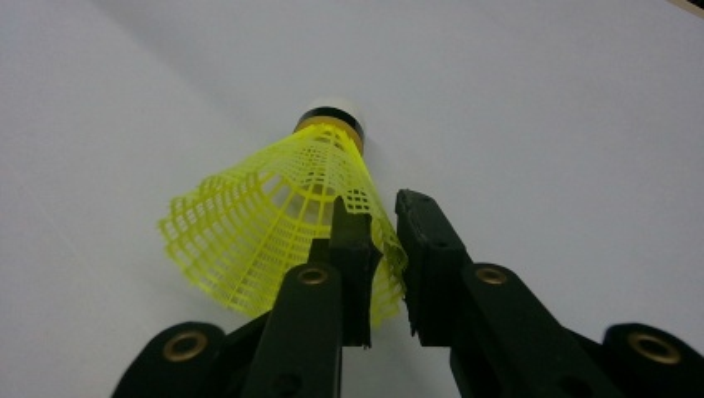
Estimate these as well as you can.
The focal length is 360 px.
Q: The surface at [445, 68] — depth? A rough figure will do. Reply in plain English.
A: Close to 191 mm.
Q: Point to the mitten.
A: I don't see any mitten in this image.
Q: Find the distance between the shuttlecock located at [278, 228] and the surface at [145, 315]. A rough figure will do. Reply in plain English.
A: Around 49 mm, point to point.
